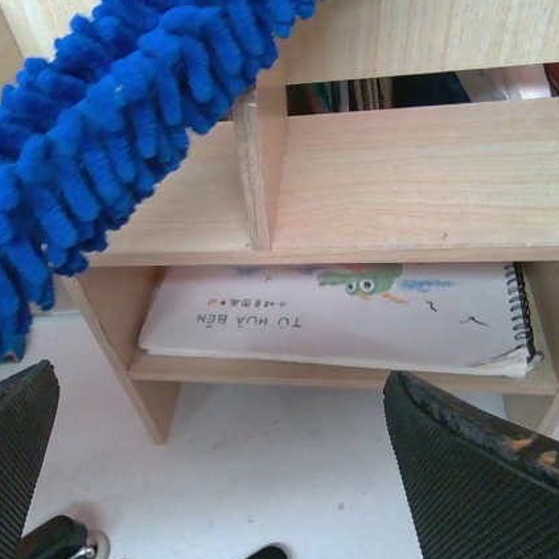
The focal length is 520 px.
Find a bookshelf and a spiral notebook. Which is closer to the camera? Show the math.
Bookshelf: pixel (537, 183), depth ≈ 29.3 cm
Spiral notebook: pixel (419, 317), depth ≈ 37.8 cm
Depths: 29.3 < 37.8
Closer: bookshelf
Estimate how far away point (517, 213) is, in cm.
28.0
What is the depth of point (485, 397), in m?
0.483
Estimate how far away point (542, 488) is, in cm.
7.7
